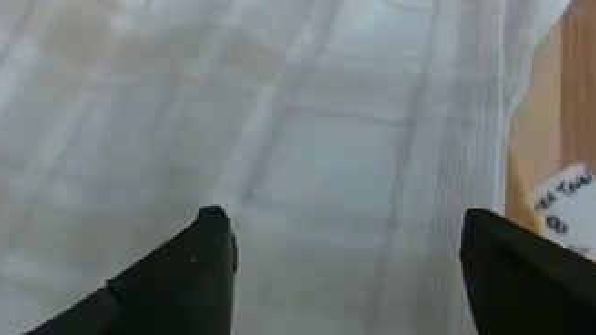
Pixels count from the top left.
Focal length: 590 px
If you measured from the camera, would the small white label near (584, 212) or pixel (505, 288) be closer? pixel (505, 288)
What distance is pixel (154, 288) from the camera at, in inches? 2.9 in
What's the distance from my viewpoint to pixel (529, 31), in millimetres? 251 mm
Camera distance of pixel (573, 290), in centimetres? 7.3 cm
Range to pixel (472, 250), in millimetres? 102 mm
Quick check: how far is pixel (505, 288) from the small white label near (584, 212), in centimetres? 16.4 cm
